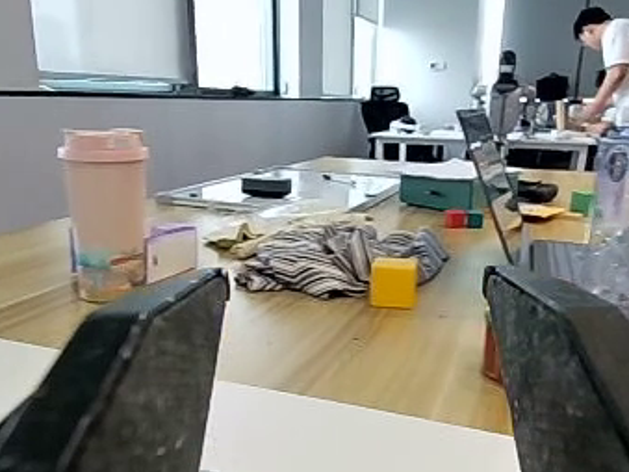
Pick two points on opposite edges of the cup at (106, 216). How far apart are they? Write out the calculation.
Real span ≈ 7.4 cm
Endpoints: (71, 216), (143, 216)
Span in the image = 143 - 71 = 72 px
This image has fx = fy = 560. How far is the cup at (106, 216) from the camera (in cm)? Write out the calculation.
Distance = focal length × real span / span in the image = 560 × 7.4 / 72 = 57.6 cm
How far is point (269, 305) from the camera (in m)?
0.618
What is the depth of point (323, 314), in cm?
59.5
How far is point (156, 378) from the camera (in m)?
0.071
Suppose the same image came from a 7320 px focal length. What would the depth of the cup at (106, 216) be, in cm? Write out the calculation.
Distance = focal length × real span / span in the image = 7320 × 7.4 / 72 = 752.3 cm
